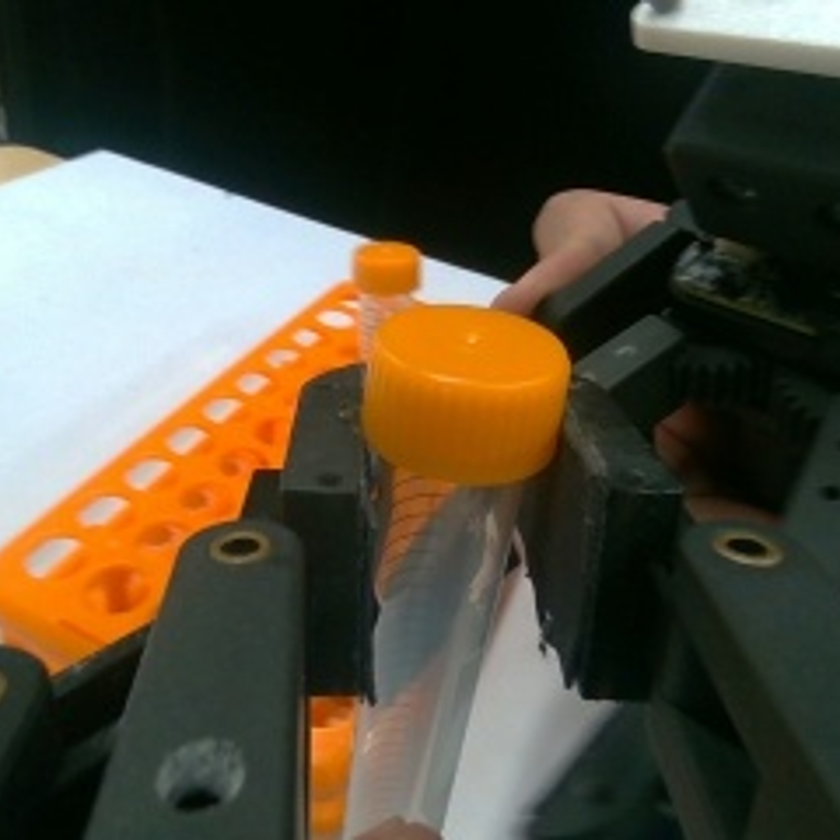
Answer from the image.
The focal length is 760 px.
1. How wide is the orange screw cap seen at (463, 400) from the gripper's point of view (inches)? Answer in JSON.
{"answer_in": 0.9}
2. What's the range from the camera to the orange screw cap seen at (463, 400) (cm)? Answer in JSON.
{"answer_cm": 8.2}
